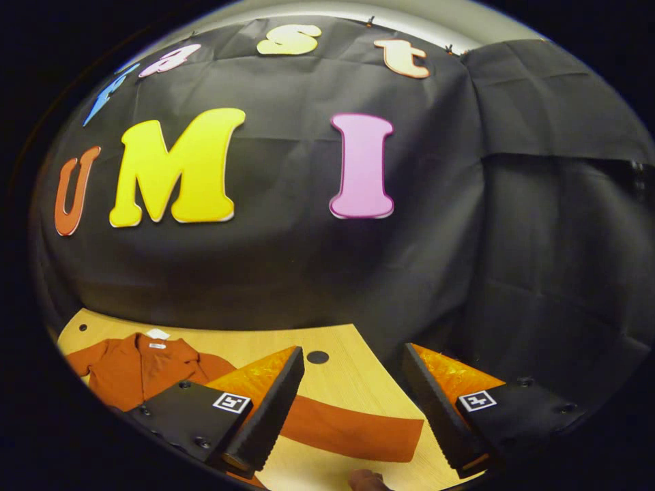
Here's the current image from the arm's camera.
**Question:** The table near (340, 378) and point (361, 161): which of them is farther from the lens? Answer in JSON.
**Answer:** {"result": "point (361, 161)"}

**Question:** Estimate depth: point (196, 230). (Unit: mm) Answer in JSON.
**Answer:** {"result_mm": 445}

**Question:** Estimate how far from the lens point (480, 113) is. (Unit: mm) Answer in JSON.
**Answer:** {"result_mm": 485}

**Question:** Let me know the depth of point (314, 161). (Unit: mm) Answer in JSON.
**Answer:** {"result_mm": 483}

